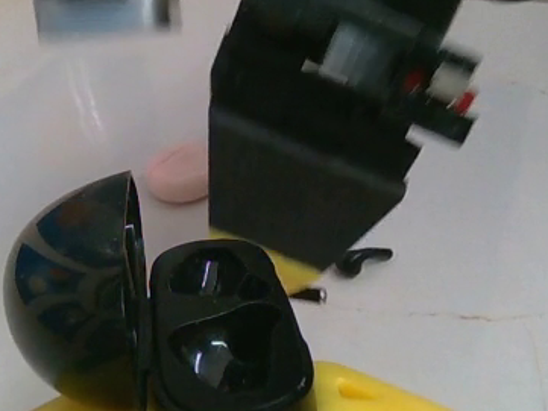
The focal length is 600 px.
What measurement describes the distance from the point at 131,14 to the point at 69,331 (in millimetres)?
123

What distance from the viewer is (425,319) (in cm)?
29.4

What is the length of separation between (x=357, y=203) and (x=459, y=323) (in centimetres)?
15.1

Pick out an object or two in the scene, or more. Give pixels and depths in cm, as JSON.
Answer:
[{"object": "open case", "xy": [225, 346], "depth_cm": 8.5}]

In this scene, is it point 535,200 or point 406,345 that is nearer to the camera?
point 406,345

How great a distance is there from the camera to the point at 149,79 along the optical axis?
518mm

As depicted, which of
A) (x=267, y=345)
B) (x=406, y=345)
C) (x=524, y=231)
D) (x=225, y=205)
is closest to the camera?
(x=267, y=345)

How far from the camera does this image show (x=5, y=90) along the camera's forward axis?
0.52m

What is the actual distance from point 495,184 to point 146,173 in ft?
0.71

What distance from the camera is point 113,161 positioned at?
0.42 m

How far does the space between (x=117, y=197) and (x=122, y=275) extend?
1.6cm

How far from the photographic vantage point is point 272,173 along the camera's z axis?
16.4 cm

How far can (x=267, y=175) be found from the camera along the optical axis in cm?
16.4

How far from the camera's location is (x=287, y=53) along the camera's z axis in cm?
15.2

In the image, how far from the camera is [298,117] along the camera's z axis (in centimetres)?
16.1

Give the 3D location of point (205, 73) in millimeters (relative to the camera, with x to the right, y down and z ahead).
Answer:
(-61, -117, 521)

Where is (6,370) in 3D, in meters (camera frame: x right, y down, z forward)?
(-0.128, 0.079, 0.281)

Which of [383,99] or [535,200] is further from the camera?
[535,200]
